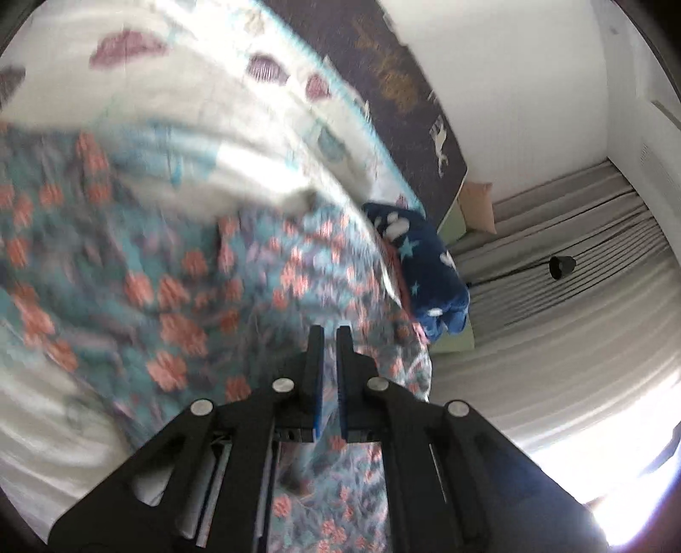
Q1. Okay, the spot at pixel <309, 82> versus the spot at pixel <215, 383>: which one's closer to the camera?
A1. the spot at pixel <215, 383>

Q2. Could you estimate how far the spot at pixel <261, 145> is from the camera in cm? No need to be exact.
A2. 25cm

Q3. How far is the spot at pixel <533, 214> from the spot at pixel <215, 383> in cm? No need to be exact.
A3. 189cm

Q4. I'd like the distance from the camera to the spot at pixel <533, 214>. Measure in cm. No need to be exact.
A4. 131cm

